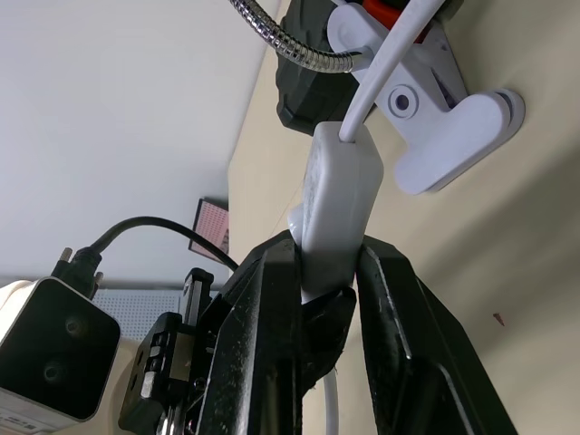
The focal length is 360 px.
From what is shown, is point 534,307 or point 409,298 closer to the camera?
point 409,298

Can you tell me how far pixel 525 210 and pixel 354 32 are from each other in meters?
0.13

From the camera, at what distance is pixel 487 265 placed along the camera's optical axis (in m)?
0.17

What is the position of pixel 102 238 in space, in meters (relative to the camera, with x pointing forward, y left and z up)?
(0.184, 0.095, -0.011)

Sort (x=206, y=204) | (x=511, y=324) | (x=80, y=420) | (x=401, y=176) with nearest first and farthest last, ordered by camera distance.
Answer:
1. (x=80, y=420)
2. (x=511, y=324)
3. (x=401, y=176)
4. (x=206, y=204)

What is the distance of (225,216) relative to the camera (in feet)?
3.11

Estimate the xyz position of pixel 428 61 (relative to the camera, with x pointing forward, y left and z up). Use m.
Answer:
(0.193, -0.077, 0.085)

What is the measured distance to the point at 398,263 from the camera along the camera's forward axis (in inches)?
2.95

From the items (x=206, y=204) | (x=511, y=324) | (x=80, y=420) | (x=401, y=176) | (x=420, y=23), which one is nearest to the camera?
(x=420, y=23)

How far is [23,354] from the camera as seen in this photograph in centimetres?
11.7

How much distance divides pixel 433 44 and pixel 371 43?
39mm

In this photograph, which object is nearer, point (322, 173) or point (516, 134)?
point (322, 173)

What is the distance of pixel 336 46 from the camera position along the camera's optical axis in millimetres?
214

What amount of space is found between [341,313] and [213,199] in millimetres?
908

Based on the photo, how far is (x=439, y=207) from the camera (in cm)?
21.2

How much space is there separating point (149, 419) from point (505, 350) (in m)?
0.15

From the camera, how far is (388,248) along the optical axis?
0.268 feet

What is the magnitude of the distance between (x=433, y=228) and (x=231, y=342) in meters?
0.18

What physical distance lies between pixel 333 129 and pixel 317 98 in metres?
0.20

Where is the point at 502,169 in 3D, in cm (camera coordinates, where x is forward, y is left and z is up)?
(17.4, -10.6, 2.3)

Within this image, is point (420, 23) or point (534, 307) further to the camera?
point (534, 307)

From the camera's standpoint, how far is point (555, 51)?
0.15 metres

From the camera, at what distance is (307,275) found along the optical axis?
90 millimetres
